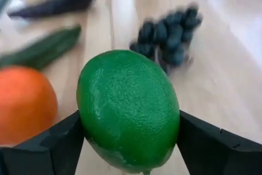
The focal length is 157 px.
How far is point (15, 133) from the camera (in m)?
0.130
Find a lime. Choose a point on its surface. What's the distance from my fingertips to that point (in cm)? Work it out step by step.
Where the fingertips would meet: at (127, 115), depth: about 10.9 cm
Lime: at (128, 109), depth: about 8.1 cm
Forward = object depth - fingertip depth = 8.1 - 10.9 = -2.8 cm
Right of the fingertips: about -0.2 cm
Down from the fingertips: about -0.8 cm
Total distance = sqrt(forward^2 + right^2 + down^2) = sqrt((-2.8)^2 + (-0.2)^2 + (-0.8)^2) = 2.9 cm
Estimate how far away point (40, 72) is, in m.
0.219
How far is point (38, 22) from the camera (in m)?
0.293
